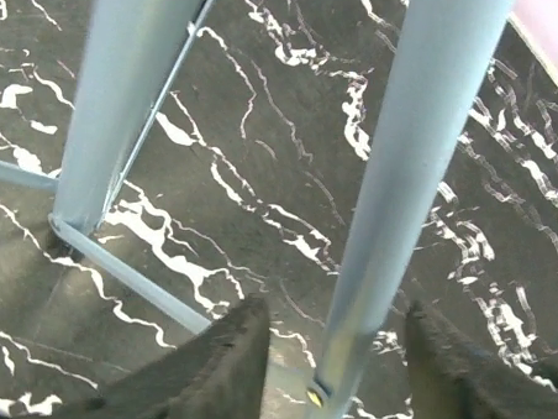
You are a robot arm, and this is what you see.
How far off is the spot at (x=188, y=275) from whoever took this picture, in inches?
I'd say 11.3 inches.
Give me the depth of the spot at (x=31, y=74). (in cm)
I'd say 28.8 centimeters.
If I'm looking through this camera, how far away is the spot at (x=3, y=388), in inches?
I'd estimate 9.4 inches.
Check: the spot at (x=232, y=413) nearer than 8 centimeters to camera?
nope
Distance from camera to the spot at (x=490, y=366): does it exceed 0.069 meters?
yep
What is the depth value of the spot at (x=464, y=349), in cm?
The depth is 9.8 centimeters.
